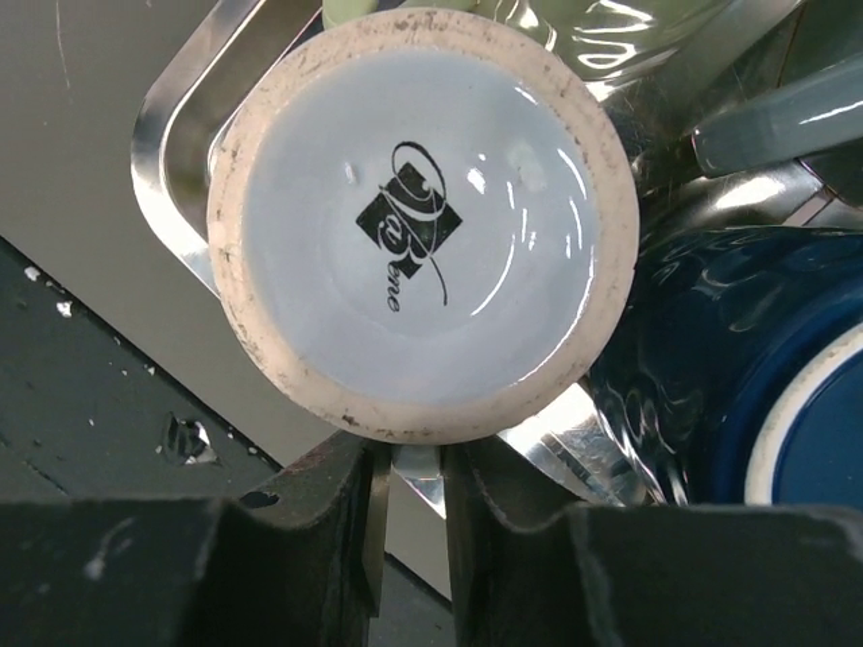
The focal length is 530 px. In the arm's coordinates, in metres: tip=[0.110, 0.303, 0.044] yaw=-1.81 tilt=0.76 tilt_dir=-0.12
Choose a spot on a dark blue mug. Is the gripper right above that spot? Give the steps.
Dark blue mug: at (726, 378)
Where the gripper would land: (418, 399)
Error right in the image ≈ 0.062 m
Error up in the image ≈ 0.018 m
Image right, in the arm's axes = (cos(yaw), sin(yaw)) = (cos(-1.81), sin(-1.81)) = (-0.237, -0.972)
Image up, in the arm's axes = (-sin(yaw), cos(yaw)) = (0.972, -0.237)
Move = error right × image right + error up × image up = 0.062 × (-0.237, -0.972) + 0.018 × (0.972, -0.237) = (0.003, -0.065) m
Target = tip + move = (0.110, 0.303) + (0.003, -0.065) = (0.113, 0.238) m
Distance to move = √(0.003² + (-0.065)²) = 0.065 m
Lined up (within 0.02 m)? 0.065 ≥ 0.02, so no
